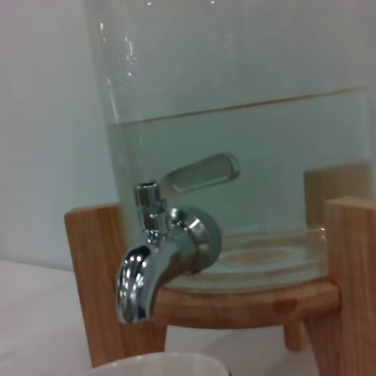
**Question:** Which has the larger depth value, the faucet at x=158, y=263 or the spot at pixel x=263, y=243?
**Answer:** The spot at pixel x=263, y=243.

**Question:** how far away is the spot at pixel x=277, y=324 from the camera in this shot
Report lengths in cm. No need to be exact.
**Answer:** 22cm.

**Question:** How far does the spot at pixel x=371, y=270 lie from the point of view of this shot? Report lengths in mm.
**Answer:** 204mm.

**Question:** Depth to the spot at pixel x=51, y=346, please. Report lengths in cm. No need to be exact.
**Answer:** 44cm.

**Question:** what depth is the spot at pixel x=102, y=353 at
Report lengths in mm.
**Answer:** 298mm.

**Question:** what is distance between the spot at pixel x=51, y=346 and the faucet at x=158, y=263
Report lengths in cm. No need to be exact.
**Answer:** 29cm.

